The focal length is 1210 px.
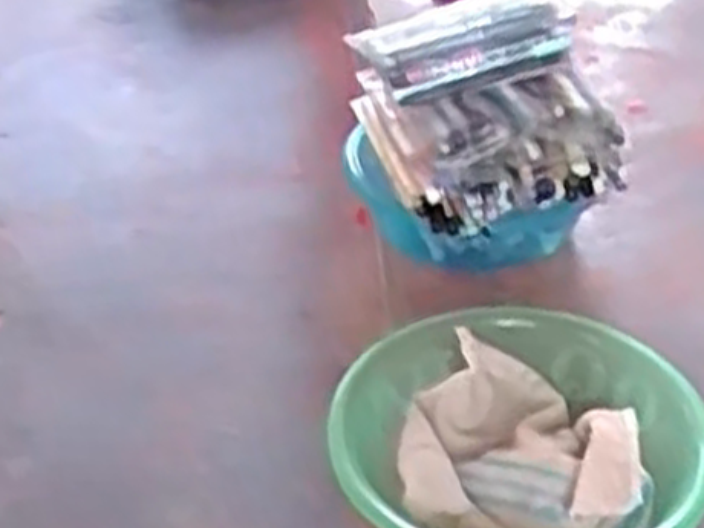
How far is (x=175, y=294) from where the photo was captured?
1372 millimetres

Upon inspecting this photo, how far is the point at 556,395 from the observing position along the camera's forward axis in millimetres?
852

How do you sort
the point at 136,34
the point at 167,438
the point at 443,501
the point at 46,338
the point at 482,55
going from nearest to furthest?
1. the point at 443,501
2. the point at 482,55
3. the point at 167,438
4. the point at 46,338
5. the point at 136,34

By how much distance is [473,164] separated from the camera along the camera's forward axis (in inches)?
35.79

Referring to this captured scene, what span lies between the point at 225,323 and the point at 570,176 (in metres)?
0.52

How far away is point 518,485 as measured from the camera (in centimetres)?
78.0

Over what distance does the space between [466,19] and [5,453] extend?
0.58 metres

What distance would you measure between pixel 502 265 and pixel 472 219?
0.11 metres

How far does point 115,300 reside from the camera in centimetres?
136.9

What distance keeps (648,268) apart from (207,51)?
82.4 cm

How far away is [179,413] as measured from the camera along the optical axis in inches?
45.02

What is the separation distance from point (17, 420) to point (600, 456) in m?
0.64

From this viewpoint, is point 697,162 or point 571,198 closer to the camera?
point 571,198

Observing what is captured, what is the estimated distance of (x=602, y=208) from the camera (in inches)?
42.50

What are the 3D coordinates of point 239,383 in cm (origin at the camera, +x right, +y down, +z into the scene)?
(-11.1, 11.8, 119.3)

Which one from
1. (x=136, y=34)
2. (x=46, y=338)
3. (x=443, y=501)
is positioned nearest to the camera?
(x=443, y=501)

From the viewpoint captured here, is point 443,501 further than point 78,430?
No

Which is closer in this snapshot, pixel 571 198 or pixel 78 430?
pixel 571 198

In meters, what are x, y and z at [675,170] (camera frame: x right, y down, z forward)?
(0.298, -0.086, 1.149)

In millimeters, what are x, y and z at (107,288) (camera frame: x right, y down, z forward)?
(-280, 28, 1372)

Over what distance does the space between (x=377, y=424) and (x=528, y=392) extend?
10.9cm

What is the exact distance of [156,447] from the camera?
43.09 inches

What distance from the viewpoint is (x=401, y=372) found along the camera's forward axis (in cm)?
84.9
